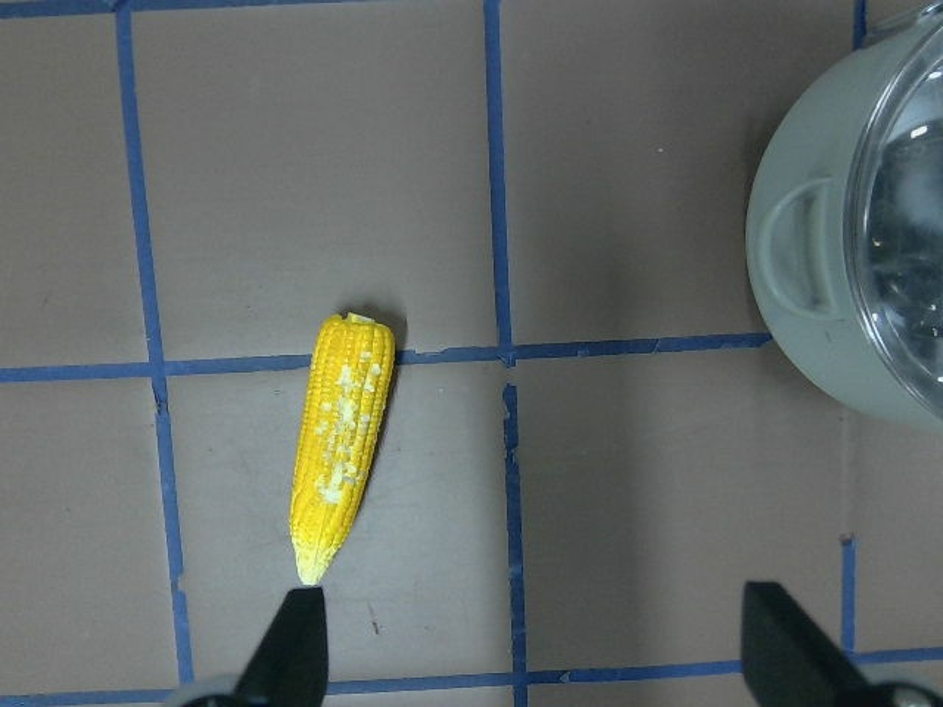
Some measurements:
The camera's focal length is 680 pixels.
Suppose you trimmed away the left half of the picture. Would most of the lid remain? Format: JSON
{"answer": "yes"}

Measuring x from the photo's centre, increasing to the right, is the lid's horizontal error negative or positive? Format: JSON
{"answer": "positive"}

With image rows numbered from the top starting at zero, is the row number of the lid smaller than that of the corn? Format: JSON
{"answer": "yes"}

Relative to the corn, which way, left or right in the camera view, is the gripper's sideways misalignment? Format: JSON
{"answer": "right"}

